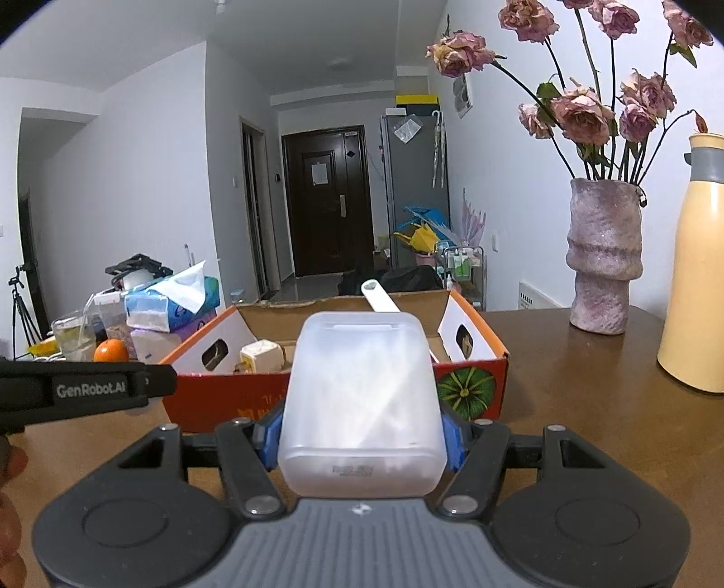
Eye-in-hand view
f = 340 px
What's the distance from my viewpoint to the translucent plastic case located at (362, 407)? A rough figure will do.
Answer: ~0.1 m
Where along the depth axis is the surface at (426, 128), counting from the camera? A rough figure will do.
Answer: ~2.6 m
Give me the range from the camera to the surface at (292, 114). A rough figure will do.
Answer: ~4.0 m
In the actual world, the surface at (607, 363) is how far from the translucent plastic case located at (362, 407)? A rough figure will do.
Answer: ~0.4 m
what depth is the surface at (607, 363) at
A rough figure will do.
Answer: ~0.4 m
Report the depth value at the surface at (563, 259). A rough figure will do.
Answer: ~1.0 m
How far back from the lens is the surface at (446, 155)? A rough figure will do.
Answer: ~2.6 m
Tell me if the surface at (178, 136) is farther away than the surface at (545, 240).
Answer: yes
